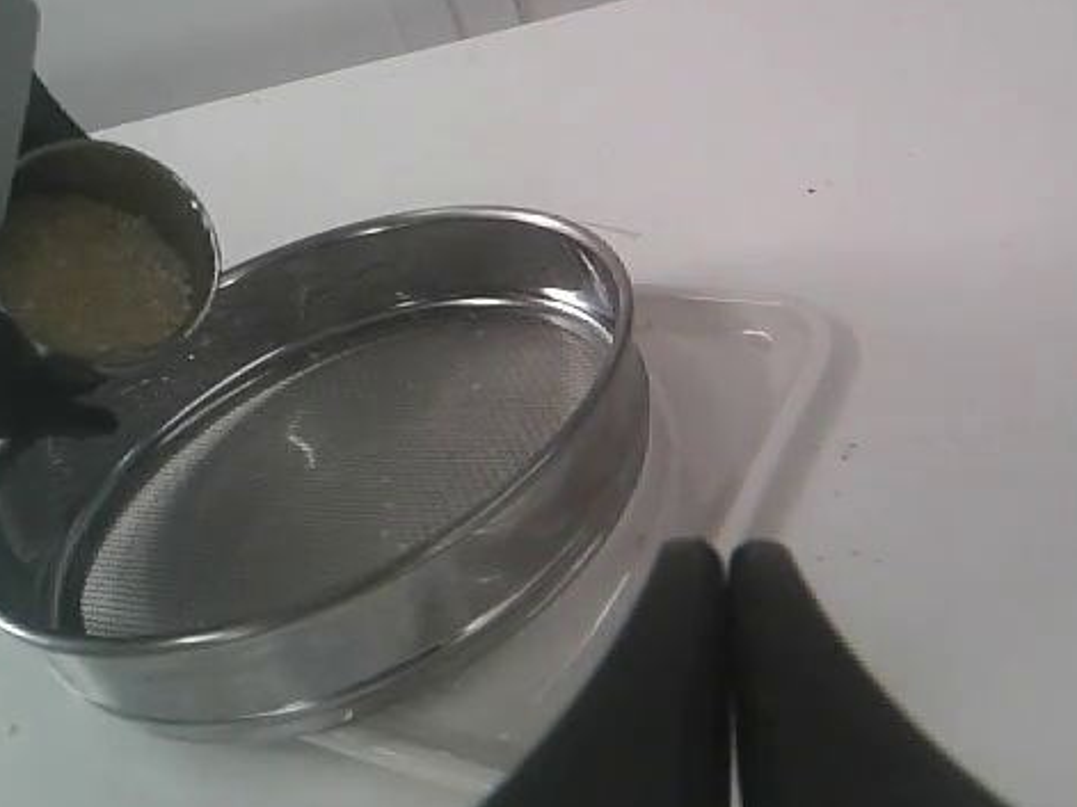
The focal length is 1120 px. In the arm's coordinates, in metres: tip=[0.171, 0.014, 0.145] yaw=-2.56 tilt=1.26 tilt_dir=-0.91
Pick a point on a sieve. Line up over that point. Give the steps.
Sieve: at (389, 446)
Going straight down, the gripper lands: below the picture
Offset right in the picture ≈ -0.149 m
Offset up in the picture ≈ 0.219 m
Picture right, in the arm's axes = (cos(yaw), sin(yaw)) = (cos(-2.56), sin(-2.56)) = (-0.836, -0.549)
Picture up, in the arm's axes = (-sin(yaw), cos(yaw)) = (0.549, -0.836)
Move = offset right × picture right + offset up × picture up = -0.149 × (-0.836, -0.549) + 0.219 × (0.549, -0.836) = (0.245, -0.101) m
Goal = tip + move = (0.171, 0.014) + (0.245, -0.101) = (0.416, -0.087) m
Length of the move = √(0.245² + (-0.101)²) = 0.265 m
Already lined up (within 0.02 m)? 0.265 ≥ 0.02, so no
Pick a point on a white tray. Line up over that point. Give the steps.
White tray: at (735, 366)
Going straight down, the gripper lands: below the picture
Offset right in the picture ≈ -0.024 m
Offset up in the picture ≈ 0.238 m
Picture right, in the arm's axes = (cos(yaw), sin(yaw)) = (cos(-2.56), sin(-2.56)) = (-0.836, -0.549)
Picture up, in the arm's axes = (-sin(yaw), cos(yaw)) = (0.549, -0.836)
Move = offset right × picture right + offset up × picture up = -0.024 × (-0.836, -0.549) + 0.238 × (0.549, -0.836) = (0.151, -0.186) m
Goal = tip + move = (0.171, 0.014) + (0.151, -0.186) = (0.322, -0.172) m
Length of the move = √(0.151² + (-0.186)²) = 0.240 m
Already lined up (within 0.02 m)? 0.240 ≥ 0.02, so no
